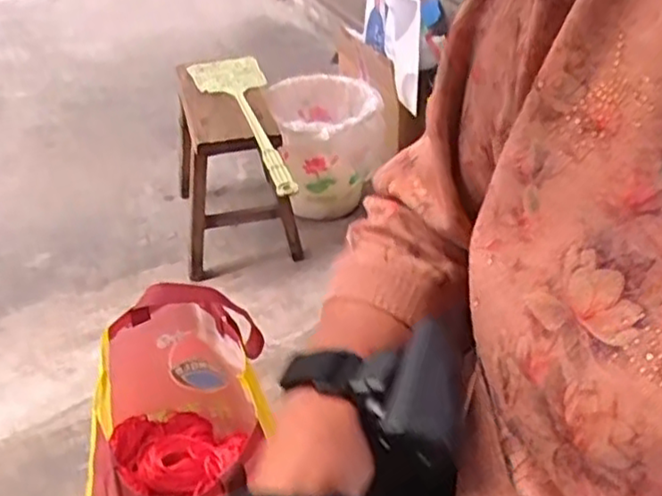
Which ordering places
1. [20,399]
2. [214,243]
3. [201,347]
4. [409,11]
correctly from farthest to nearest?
[214,243] → [409,11] → [20,399] → [201,347]

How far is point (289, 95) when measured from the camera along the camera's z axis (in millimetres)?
1302

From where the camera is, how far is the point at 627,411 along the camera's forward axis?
0.231 metres

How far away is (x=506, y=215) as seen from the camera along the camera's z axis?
285mm

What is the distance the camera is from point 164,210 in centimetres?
138.0

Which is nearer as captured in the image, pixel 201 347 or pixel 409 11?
pixel 201 347

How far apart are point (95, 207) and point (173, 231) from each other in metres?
0.207

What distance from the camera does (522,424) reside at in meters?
0.274

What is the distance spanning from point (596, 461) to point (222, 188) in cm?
121.9

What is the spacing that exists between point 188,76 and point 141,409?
1.956 feet

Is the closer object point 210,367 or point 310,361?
point 310,361

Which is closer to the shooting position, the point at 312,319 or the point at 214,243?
the point at 312,319

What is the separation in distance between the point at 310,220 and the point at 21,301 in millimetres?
528

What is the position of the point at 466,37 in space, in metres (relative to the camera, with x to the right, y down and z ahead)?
(0.066, -0.103, 0.344)

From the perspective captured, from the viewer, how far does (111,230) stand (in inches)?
53.37

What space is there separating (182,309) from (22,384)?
0.421 meters

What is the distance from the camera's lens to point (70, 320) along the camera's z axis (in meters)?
1.177

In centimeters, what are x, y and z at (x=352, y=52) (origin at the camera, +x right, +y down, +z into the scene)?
(4.3, -38.7, 139.5)

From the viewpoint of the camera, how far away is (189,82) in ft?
3.884

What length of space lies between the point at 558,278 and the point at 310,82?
3.675 feet

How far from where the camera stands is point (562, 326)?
0.834 ft

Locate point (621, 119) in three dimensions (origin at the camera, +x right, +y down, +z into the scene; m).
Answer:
(0.097, -0.043, 0.237)

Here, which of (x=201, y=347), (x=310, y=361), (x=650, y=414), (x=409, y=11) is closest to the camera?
(x=650, y=414)
